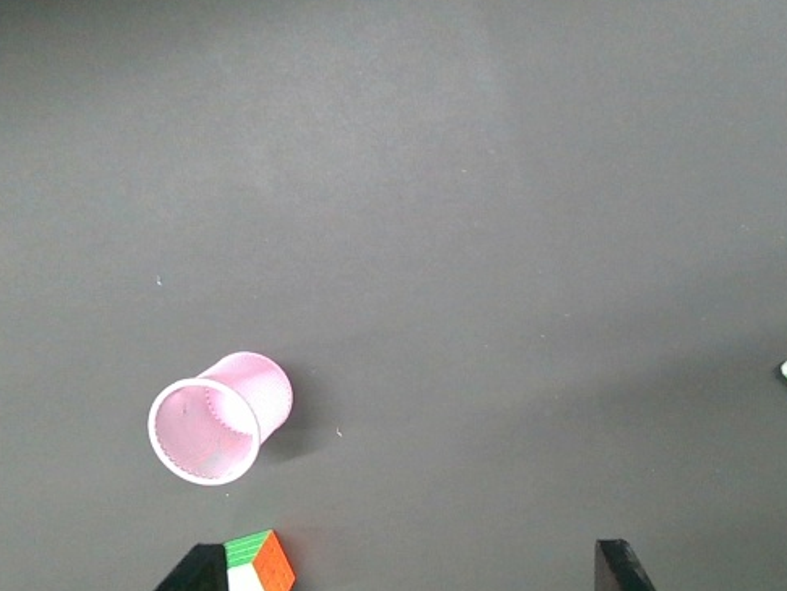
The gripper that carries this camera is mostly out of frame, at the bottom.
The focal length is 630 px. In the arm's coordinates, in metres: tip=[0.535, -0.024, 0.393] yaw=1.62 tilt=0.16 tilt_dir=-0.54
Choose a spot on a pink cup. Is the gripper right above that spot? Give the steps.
Pink cup: at (209, 423)
Where the gripper would land: (481, 319)
Gap right in the picture ≈ -0.236 m
Gap up in the picture ≈ -0.084 m
Picture right, in the arm's axes = (cos(yaw), sin(yaw)) = (cos(1.62), sin(1.62)) = (-0.049, 0.999)
Picture up, in the arm's axes = (-sin(yaw), cos(yaw)) = (-0.999, -0.049)
Move = gap right * picture right + gap up * picture up = -0.236 * (-0.049, 0.999) + (-0.084) * (-0.999, -0.049) = (0.095, -0.232) m
Target = tip + move = (0.535, -0.024) + (0.095, -0.232) = (0.630, -0.256) m
Distance to move = sqrt(0.095^2 + (-0.232)^2) = 0.251 m
Lined up (within 0.02 m)? 0.251 >= 0.02, so no
